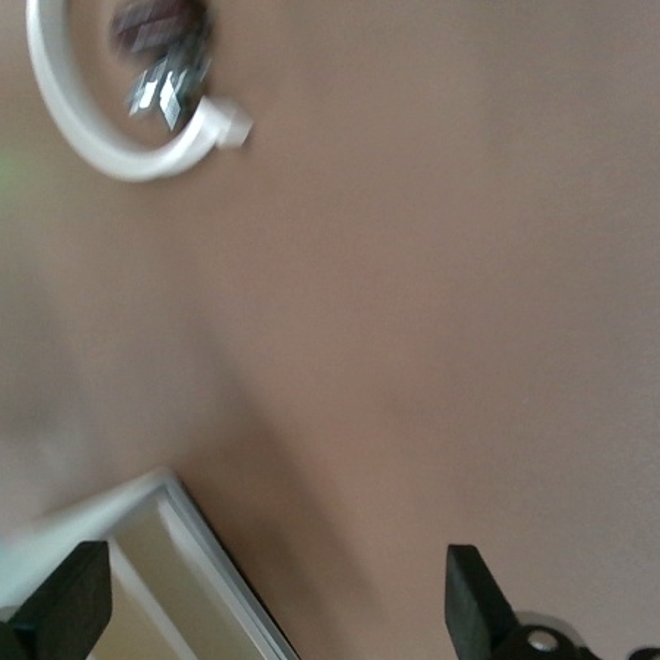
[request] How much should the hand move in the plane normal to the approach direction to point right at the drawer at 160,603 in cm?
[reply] Left: 12.3 cm, down: 18.0 cm.
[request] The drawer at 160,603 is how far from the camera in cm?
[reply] 49.6 cm.
